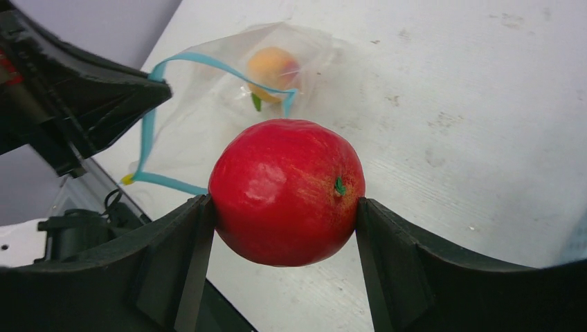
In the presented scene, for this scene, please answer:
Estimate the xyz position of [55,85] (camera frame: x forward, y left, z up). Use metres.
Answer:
(0.176, 0.140, 0.047)

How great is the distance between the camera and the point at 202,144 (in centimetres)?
51.3

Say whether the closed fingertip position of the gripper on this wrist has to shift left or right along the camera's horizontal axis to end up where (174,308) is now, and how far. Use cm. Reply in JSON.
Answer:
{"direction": "left", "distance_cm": 3.5}

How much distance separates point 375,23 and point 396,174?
22.6 centimetres

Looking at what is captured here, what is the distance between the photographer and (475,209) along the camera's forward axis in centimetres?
32.2

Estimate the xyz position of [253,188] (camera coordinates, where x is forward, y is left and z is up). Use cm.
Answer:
(12.4, 1.6, -0.9)

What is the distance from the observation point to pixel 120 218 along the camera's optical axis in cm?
53.4

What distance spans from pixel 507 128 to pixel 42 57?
1.344ft

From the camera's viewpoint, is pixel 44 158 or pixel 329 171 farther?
pixel 44 158

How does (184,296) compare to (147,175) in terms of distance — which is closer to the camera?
(184,296)

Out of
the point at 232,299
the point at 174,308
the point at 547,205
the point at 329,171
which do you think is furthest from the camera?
the point at 232,299

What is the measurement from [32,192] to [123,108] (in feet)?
1.96

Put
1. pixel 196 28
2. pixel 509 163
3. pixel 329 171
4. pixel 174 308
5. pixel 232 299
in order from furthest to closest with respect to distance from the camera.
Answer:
1. pixel 196 28
2. pixel 232 299
3. pixel 509 163
4. pixel 329 171
5. pixel 174 308

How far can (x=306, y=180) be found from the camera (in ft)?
0.41

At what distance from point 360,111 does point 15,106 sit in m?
0.35

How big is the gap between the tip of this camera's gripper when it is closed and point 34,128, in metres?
0.15

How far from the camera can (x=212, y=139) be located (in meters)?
0.51

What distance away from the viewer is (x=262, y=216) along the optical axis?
0.404 ft

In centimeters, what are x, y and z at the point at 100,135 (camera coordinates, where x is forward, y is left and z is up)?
(22.3, 14.3, 2.2)

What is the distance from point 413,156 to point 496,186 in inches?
3.58

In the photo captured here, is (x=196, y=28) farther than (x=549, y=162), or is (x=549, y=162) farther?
(x=196, y=28)

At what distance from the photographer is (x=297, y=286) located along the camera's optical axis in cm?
38.2

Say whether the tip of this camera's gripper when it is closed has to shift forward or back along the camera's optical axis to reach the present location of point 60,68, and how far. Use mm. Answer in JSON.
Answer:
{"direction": "forward", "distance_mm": 21}

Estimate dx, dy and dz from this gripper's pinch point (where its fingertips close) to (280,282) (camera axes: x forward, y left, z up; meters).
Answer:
(0.243, 0.012, -0.135)

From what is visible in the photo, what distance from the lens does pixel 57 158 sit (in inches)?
7.60

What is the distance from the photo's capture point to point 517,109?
329mm

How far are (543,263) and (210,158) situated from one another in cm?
44.6
